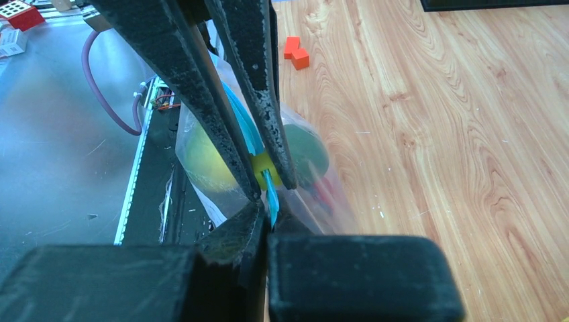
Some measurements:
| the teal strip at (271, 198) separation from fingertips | 3.7 cm |
